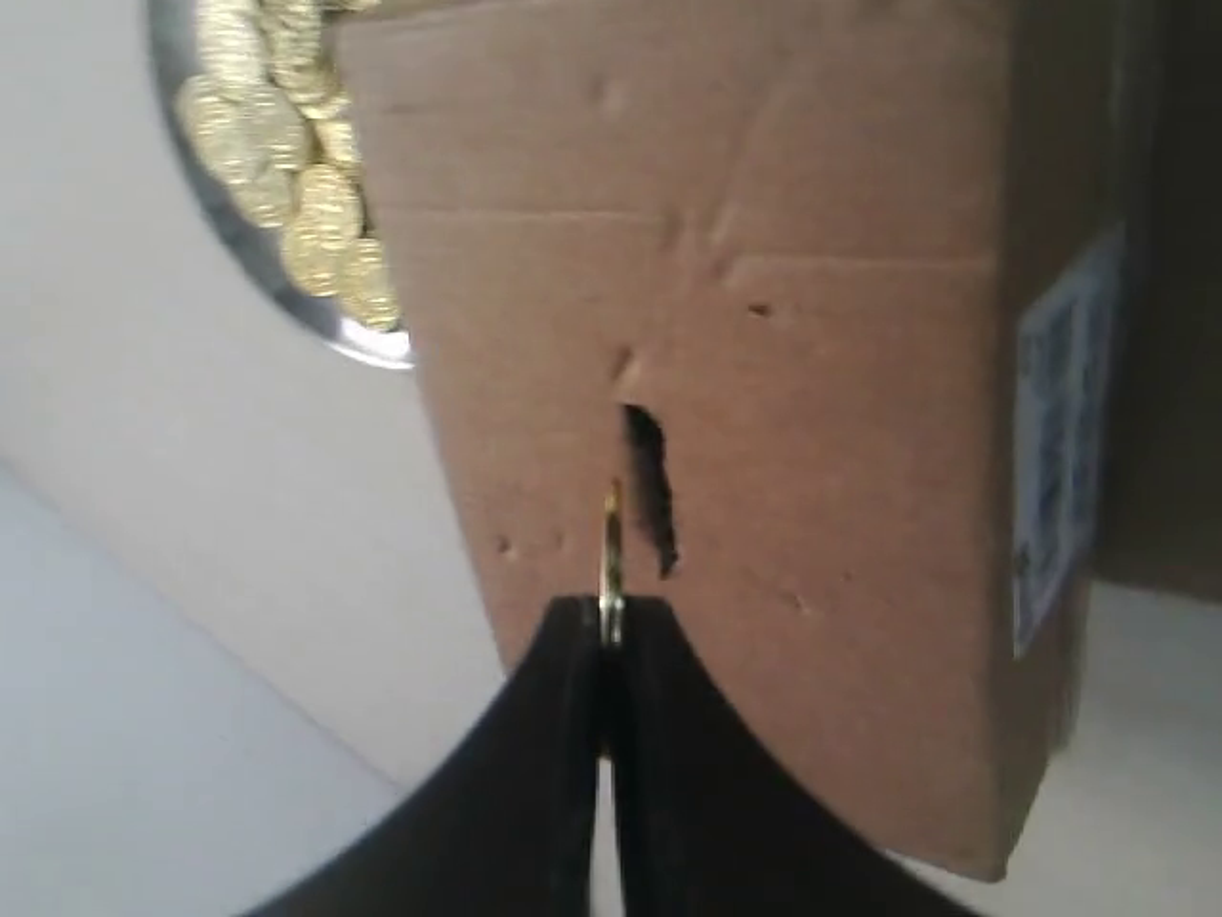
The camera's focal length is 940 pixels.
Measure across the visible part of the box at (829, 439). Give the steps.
True size: about 14.5 cm
Endpoints: (440, 439), (1096, 439)
Apparent size = 1096 - 440 = 656 px
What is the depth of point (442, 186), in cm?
19.2
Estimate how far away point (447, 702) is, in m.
0.533
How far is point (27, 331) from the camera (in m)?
0.594
